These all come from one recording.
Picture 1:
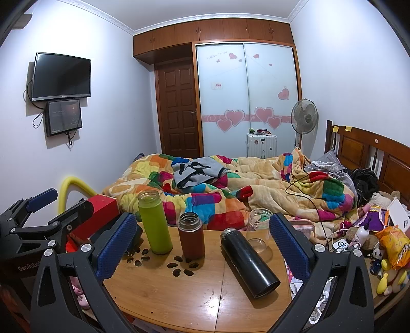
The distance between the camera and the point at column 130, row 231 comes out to 0.3 feet.
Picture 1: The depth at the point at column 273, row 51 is 5.4 feet.
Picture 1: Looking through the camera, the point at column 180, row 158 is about 4.3 feet away.
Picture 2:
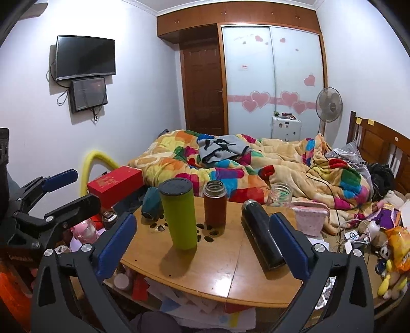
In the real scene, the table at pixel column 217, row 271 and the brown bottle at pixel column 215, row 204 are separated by 0.5 feet, point to point.
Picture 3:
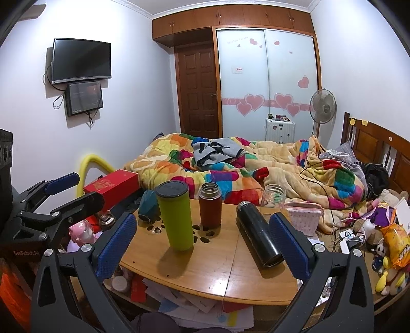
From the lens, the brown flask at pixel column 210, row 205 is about 1.3 feet away.
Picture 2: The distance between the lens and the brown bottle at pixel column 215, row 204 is 1.3 feet.
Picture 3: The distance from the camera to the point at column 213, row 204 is 1.3 feet.
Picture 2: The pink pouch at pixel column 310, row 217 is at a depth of 1.6 feet.
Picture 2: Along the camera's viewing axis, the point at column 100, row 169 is 4.5 feet out.
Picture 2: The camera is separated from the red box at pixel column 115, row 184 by 2.1 feet.
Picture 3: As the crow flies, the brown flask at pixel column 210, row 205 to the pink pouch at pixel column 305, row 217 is 1.4 feet.
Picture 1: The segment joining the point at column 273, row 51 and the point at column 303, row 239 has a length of 8.4 feet.
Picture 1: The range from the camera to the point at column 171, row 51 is 6.7 feet.
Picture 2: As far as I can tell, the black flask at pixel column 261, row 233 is 1.1 feet from the camera.
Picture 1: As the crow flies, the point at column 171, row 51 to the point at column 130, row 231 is 9.2 feet.
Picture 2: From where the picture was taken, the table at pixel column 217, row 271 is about 1.0 feet away.
